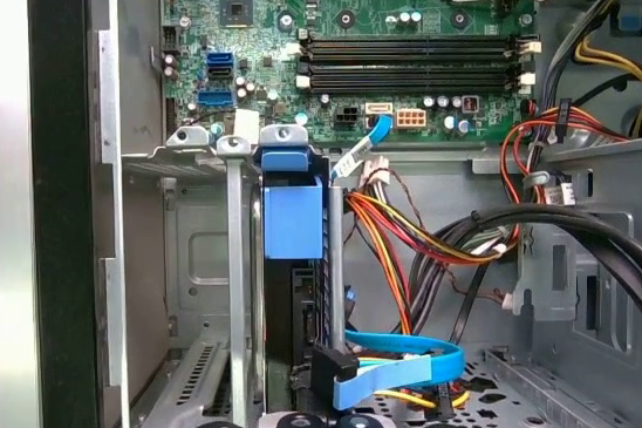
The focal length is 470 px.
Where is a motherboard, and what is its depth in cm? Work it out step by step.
Pixel: (327, 29)
Endpoints: (162, 38), (534, 38)
Span in the image = 534 - 162 = 372 px
Real span ~ 24.2 cm
Depth = focal length * real span / span in the image = 470 * 24.2 / 372 = 30.6 cm
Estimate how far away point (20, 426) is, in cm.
33.7
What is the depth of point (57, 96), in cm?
15.2
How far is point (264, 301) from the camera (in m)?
0.18
